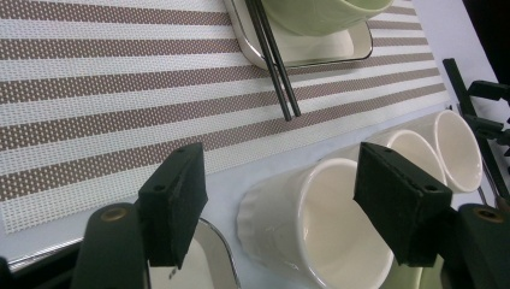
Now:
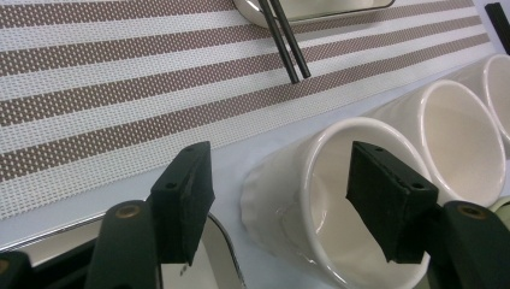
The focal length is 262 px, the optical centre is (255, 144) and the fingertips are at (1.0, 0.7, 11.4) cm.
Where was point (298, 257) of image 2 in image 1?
[285, 265]
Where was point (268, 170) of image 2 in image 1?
[265, 193]
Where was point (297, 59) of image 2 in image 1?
[290, 98]
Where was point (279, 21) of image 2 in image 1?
[278, 67]
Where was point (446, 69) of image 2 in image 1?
[410, 112]
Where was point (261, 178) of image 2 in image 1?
[258, 199]
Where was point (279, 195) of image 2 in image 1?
[274, 214]
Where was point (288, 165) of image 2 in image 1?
[282, 188]
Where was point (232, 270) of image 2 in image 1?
[230, 276]
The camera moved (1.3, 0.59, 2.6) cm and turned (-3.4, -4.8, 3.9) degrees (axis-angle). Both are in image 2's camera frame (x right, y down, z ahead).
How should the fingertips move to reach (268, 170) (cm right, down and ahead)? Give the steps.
Match in image 1: (265, 193)
Lens distortion: small
Without the rotation = (265, 193) rotated by (3.4, 4.8, -3.9) degrees = (290, 176)
Parallax in x = 290 - 268 = 22 px
Pixels from centre = 290 - 255 = 35 px
Depth = (focal length · move right - pixels from centre · move ahead) / parallax = (262 · 1.3 - 35 · 2.6) / 22 = (340.6 - 91) / 22 = 249.6 / 22 = 11.3 cm
Right of the camera = (x - centre x) · depth / focal length = (268 - 255) · 11.3 / 262 = 0.6 cm
Down from the camera = (y - centre y) · depth / focal length = (170 - 144) · 11.3 / 262 = 1.1 cm
From the fingertips = (right, down, depth) - fingertips = (0.6, 1.1, 11.3) - (1.0, 0.7, 11.4) = (-0.4, 0.4, -0.1) cm
Would the fingertips close on that exact spot? yes
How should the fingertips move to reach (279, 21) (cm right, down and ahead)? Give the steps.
Match in image 1: (278, 67)
Lens distortion: small
Without the rotation = (278, 67) rotated by (3.4, 4.8, -3.9) degrees = (295, 47)
Parallax in y = 47 - 21 = 26 px
Pixels from centre = 47 - 144 = -97 px
Depth = (focal length · move down - pixels from centre · move ahead) / parallax = (262 · 0.59 - (-97) · 2.6) / 26 = (154.58 - (-252.2)) / 26 = 406.78 / 26 = 15.6 cm
Right of the camera = (x - centre x) · depth / focal length = (279 - 255) · 15.6 / 262 = 1.4 cm
Down from the camera = (y - centre y) · depth / focal length = (21 - 144) · 15.6 / 262 = -7.3 cm
From the fingertips = (right, down, depth) - fingertips = (1.4, -7.3, 15.6) - (1.0, 0.7, 11.4) = (0.4, -8.0, 4.2) cm
Would the fingertips close on that exact spot? no
